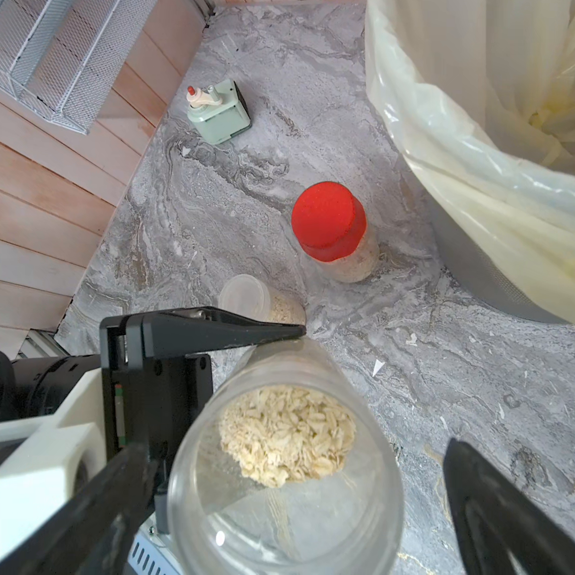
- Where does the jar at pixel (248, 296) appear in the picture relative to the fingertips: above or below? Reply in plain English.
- The jar at pixel (248, 296) appears above the fingertips in the picture.
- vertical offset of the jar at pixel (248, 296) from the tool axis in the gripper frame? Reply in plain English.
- In the gripper frame, the vertical correction needed to align with the jar at pixel (248, 296) is 85 mm down.
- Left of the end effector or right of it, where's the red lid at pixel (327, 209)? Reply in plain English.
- To bring the tool in line with the red lid at pixel (327, 209), nudge it right.
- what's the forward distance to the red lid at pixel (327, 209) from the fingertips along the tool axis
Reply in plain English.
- The red lid at pixel (327, 209) lies ahead of the gripper tips, along the gripper axis, by 245 mm.
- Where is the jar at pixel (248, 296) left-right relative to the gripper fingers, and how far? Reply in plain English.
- The lateral offset of the jar at pixel (248, 296) from the gripper fingertips is 56 mm left.
